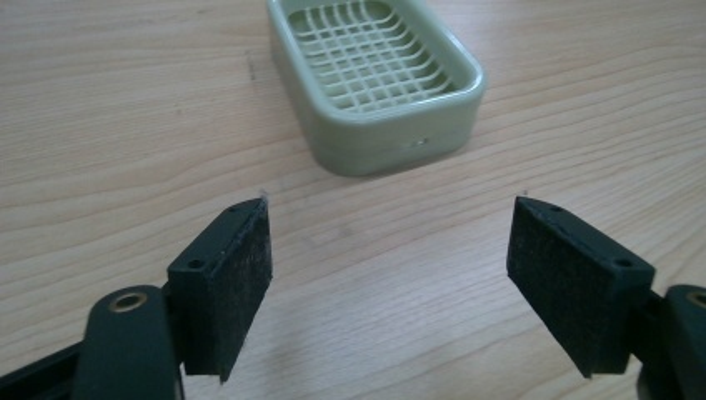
As seen in the photo, which lies farther from the camera: pixel (180, 29) or the green soap dish at (378, 79)?
Pixel (180, 29).

As seen in the photo, which lies farther from the camera: pixel (14, 189) or pixel (395, 307)?
Pixel (14, 189).

As seen in the photo, which lies farther from the camera: pixel (188, 264) or pixel (352, 57)?
Pixel (352, 57).

How far does pixel (134, 205) lie from the point of view of this shot? A rough figure will do. Say it as you would aloud.
Sixteen centimetres.

Find the depth of pixel (137, 272). A rough figure will do. Say it as you would aloud.
Fourteen centimetres.

In the actual world, pixel (188, 264) is how far from the green soap dish at (378, 79)? A rough figure will do. Say it as you would aloud.
Fourteen centimetres.

What's the straight distance from pixel (137, 272) over to pixel (395, 307)? A rough figure will do. Say it as you would aloud.
Ten centimetres.

